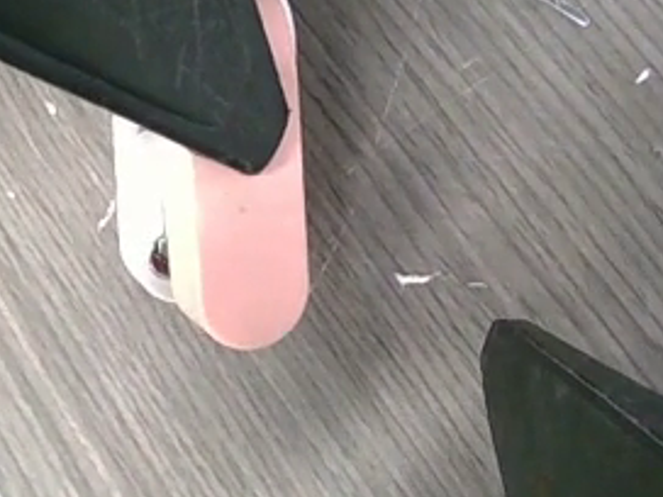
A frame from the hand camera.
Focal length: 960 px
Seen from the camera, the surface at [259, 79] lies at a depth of 152 millimeters.
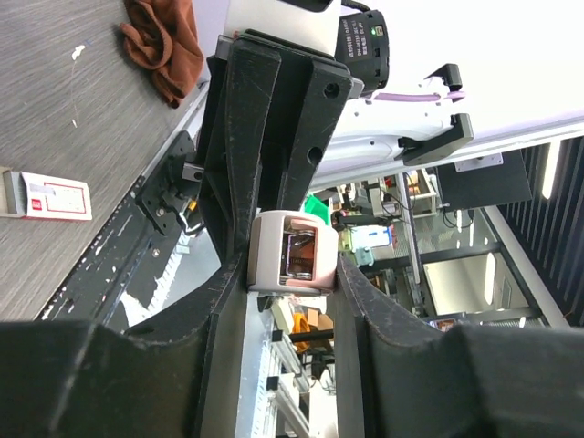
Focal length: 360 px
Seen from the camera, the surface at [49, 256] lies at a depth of 317 millimeters.
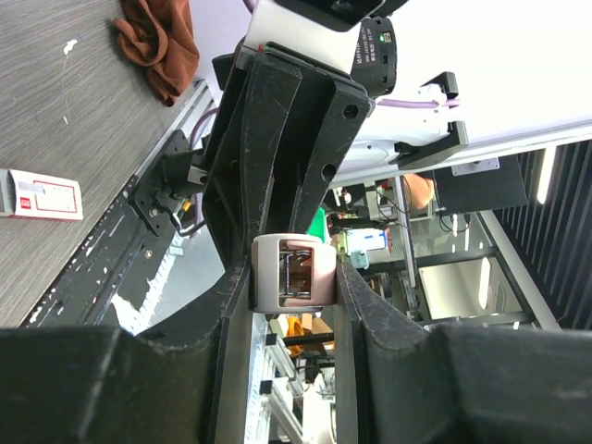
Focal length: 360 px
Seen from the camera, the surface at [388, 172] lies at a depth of 779 millimeters.
